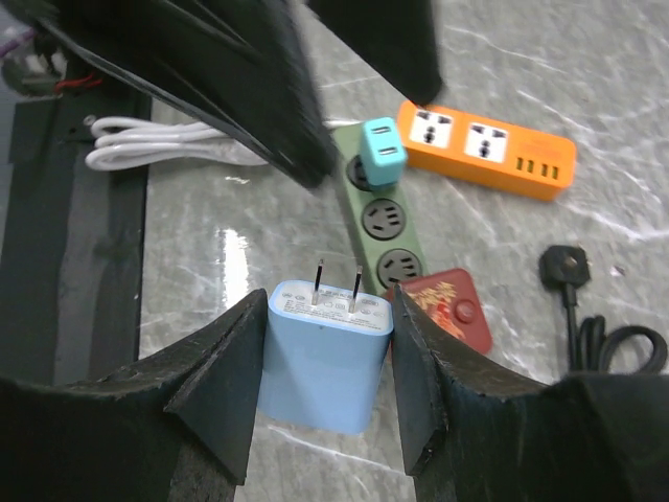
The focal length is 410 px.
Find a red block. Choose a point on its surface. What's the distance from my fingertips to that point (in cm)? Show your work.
Where the fingertips would meet: pixel (327, 299), depth: about 14.9 cm
Red block: pixel (450, 314), depth: about 25.4 cm
Ahead = object depth - fingertip depth = 25.4 - 14.9 = 10.5 cm
Right of the fingertips: about 7.2 cm
Down from the fingertips: about 2.2 cm
Total distance = sqrt(ahead^2 + right^2 + down^2) = sqrt(10.5^2 + 7.2^2 + 2.2^2) = 12.9 cm
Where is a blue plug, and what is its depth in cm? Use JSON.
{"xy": [324, 366], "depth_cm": 13.2}
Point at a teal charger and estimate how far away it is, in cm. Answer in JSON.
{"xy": [383, 152], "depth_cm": 30.5}
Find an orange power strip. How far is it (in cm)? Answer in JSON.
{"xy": [491, 152], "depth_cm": 35.9}
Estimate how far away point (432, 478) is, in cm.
7.2
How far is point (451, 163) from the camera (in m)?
0.36
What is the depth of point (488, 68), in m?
0.42
